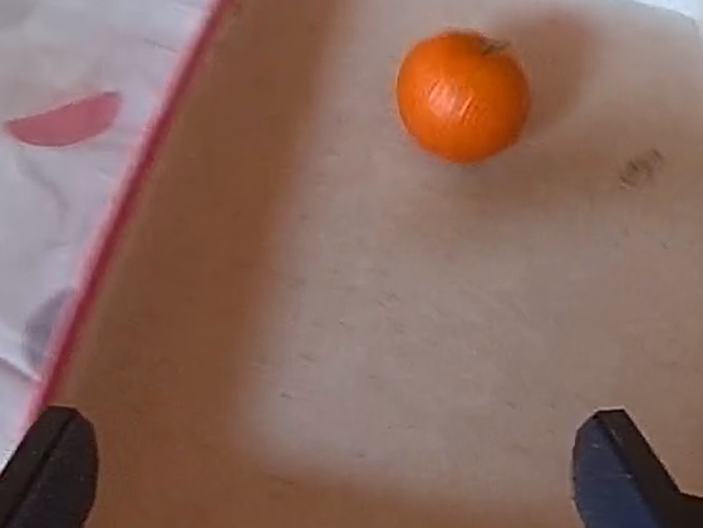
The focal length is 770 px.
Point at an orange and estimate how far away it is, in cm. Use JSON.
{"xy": [461, 86], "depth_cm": 20.9}
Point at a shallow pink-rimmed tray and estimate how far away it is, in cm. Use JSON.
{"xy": [335, 352], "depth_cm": 18.9}
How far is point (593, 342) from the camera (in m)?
0.198
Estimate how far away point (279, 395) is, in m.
0.180
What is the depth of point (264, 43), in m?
0.260
